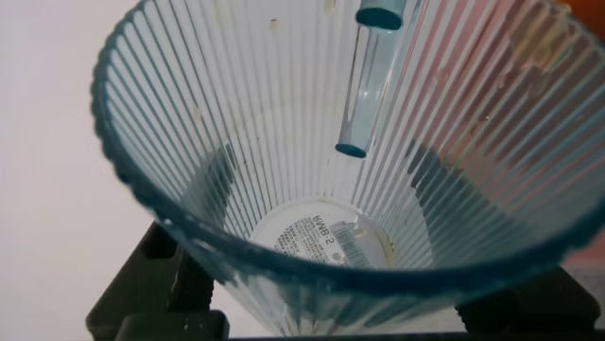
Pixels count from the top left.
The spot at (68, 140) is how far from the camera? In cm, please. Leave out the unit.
31.1
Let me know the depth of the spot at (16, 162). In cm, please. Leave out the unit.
31.0
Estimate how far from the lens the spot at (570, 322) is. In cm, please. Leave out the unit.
6.4
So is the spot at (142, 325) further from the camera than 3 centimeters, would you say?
yes
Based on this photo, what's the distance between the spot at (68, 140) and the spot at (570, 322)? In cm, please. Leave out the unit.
38.8
